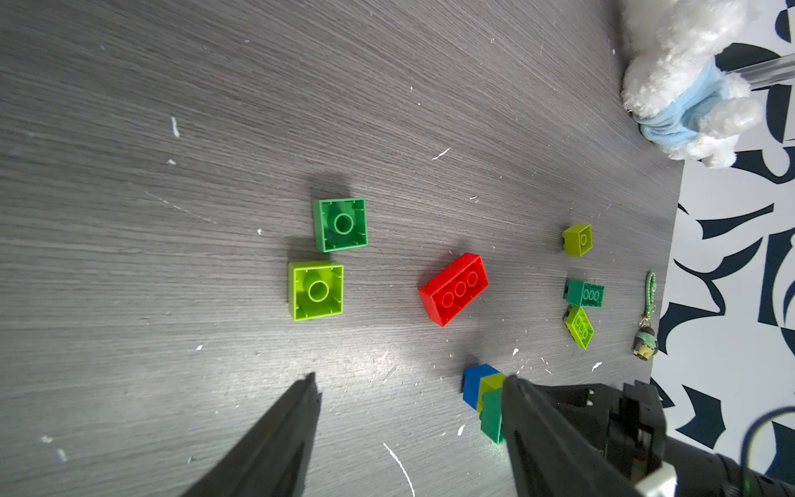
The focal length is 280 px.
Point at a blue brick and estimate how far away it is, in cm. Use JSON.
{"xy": [478, 371], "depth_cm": 28.5}
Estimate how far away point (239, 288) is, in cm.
17.6
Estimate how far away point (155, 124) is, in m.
0.148
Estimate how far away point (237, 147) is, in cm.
16.8
